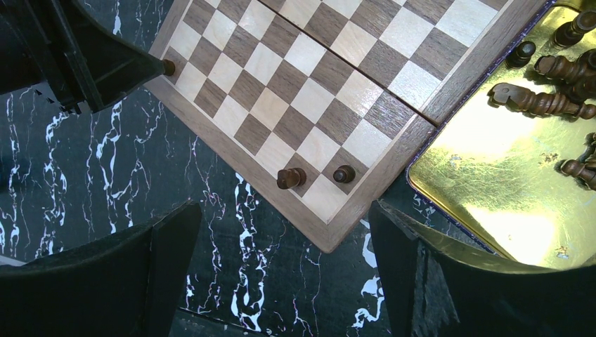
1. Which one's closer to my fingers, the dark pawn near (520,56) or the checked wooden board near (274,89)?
checked wooden board
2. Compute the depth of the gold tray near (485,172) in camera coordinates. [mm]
244
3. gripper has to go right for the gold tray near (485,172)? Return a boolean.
True
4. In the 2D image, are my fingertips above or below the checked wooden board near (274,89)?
Below
